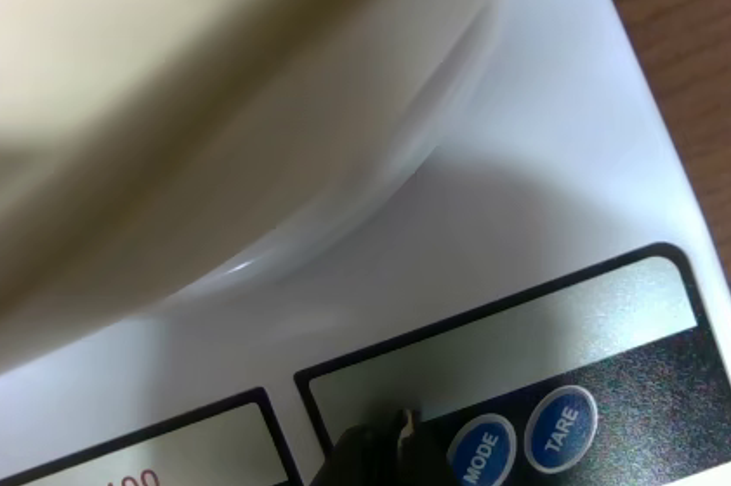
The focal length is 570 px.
**is a 30 millimeters opening between the fingers wide enough for the TARE button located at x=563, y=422?**
yep

**what move in the camera's directions, left/right, up/down and forward/back, gets the scale located at x=516, y=309 to where the TARE button located at x=563, y=422 is?**
right: 8 millimeters; down: 19 millimeters; forward: 0 millimeters

